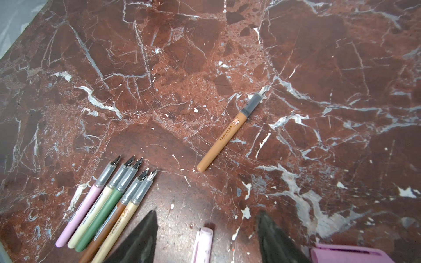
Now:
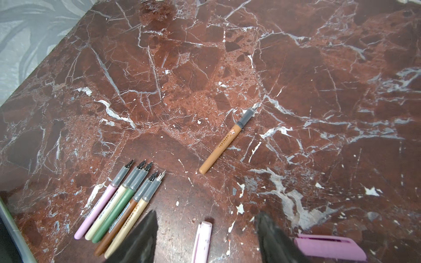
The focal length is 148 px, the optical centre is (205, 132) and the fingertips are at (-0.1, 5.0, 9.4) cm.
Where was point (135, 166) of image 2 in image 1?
[122, 163]
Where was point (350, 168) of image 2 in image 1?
[381, 164]
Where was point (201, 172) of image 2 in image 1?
[199, 170]
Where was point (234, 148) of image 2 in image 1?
[238, 141]
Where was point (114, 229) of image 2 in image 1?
[100, 237]
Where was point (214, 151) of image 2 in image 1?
[215, 144]
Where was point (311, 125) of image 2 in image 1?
[331, 111]
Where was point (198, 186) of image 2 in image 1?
[197, 186]
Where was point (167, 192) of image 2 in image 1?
[160, 194]
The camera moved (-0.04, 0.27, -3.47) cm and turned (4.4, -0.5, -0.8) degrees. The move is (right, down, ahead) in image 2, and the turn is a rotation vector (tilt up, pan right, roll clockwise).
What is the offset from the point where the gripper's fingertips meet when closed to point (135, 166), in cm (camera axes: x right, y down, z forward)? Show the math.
Same point in image 1: (122, 163)
Lens distortion: small
Without the rotation = (122, 163) rotated by (-4.4, 0.5, 0.8) degrees = (122, 174)
Parallax in x = 122 - 135 = -13 px
Pixels from centre = 122 - 205 = -83 px
Depth = (focal length * move right - pixels from centre * move ahead) / parallax = (148 * (-0.04) - (-83) * (-3.47)) / (-13) = (-5.92 - 288.01) / (-13) = -293.93 / (-13) = 22.6 cm
Right of the camera ~ -10.6 cm
Down from the camera ~ 4.8 cm
Offset = (right, down, depth) - fingertips = (-10.6, 4.8, 22.6) - (-0.1, 5.0, 9.4) = (-10.5, -0.2, 13.2) cm
Would closing now pinch that exact spot? no
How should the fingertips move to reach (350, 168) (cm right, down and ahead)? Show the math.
Same point in image 1: (381, 164)
Lens distortion: small
Without the rotation = (381, 164) rotated by (-4.4, 0.5, 0.8) degrees = (387, 179)
Parallax in x = 387 - 350 = 37 px
Pixels from centre = 387 - 205 = 182 px
Depth = (focal length * move right - pixels from centre * move ahead) / parallax = (148 * (-0.04) - 182 * (-3.47)) / 37 = (-5.92 - (-631.54)) / 37 = 625.62 / 37 = 16.9 cm
Right of the camera ~ 16.7 cm
Down from the camera ~ 3.8 cm
Offset = (right, down, depth) - fingertips = (16.7, 3.8, 16.9) - (-0.1, 5.0, 9.4) = (16.8, -1.2, 7.5) cm
Would closing now pinch that exact spot? no
